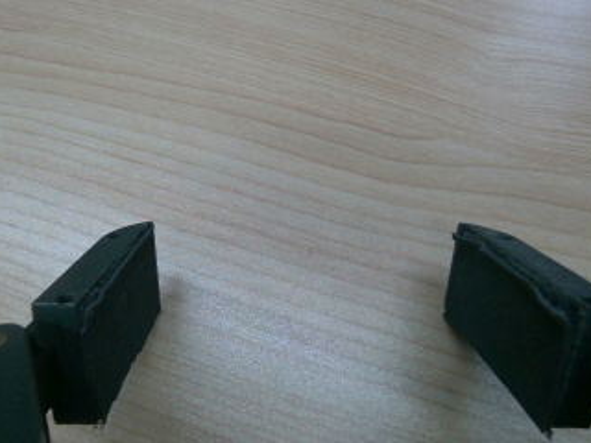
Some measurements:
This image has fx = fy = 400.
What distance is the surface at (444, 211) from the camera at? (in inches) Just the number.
4.7
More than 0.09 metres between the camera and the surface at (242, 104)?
Yes.
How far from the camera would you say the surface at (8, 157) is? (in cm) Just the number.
12.1
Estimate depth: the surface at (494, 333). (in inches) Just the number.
3.0
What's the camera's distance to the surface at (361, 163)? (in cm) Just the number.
12.7
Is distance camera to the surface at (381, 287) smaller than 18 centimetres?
Yes.
